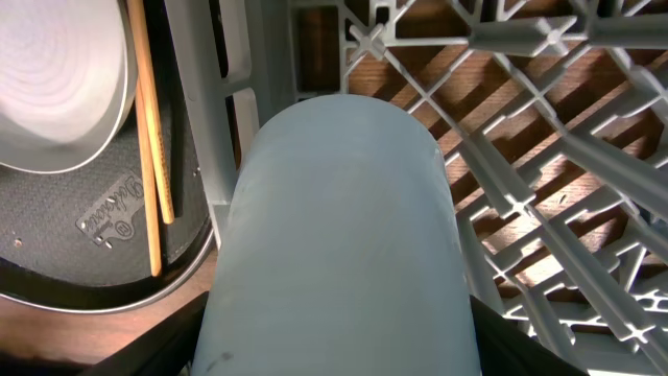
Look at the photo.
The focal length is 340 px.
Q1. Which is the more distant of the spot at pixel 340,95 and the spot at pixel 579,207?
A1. spot at pixel 579,207

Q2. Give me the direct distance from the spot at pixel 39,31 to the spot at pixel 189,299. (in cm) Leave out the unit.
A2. 22.0

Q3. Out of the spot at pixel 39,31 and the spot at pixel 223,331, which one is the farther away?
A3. spot at pixel 39,31

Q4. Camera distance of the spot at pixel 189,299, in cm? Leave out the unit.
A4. 29.5

